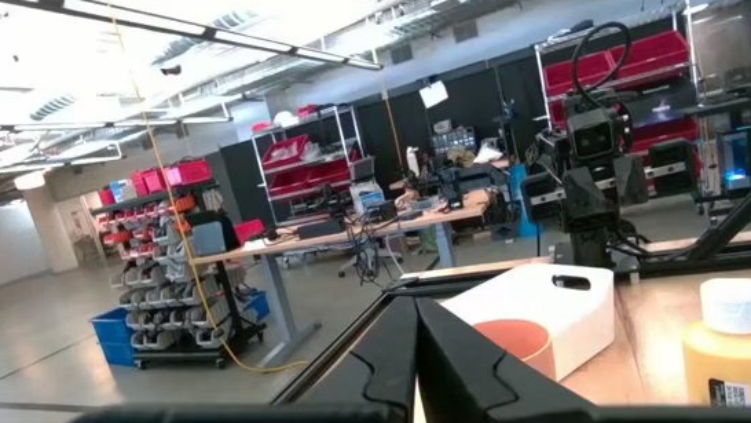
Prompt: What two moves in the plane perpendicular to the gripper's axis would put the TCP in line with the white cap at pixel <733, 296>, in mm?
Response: Move 174mm to the right and 48mm down.

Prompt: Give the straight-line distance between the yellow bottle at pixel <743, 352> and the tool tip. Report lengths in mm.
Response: Around 211mm to the yellow bottle at pixel <743, 352>.

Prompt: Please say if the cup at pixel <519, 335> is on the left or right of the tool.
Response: For the cup at pixel <519, 335>, it's right.

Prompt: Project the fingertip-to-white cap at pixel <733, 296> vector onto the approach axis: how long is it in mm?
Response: 108mm more.

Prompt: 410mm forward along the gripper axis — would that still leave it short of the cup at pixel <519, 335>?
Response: no

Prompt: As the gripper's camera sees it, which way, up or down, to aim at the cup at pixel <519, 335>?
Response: Down in the wrist-cam view.

